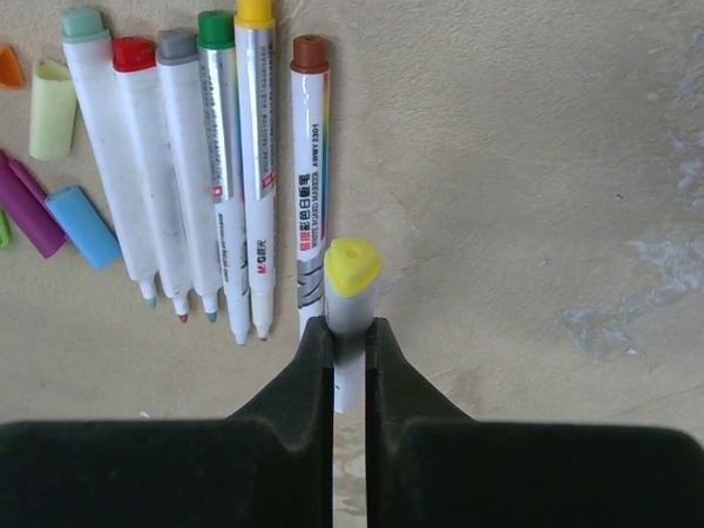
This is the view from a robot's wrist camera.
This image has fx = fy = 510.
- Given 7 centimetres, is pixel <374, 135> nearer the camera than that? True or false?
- false
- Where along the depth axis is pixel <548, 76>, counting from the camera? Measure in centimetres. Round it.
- about 14 centimetres
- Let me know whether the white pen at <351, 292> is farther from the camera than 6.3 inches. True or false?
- false
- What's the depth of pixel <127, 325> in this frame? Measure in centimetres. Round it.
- about 23 centimetres
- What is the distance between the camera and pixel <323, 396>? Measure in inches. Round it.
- about 4 inches
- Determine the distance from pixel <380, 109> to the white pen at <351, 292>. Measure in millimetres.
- about 61 millimetres
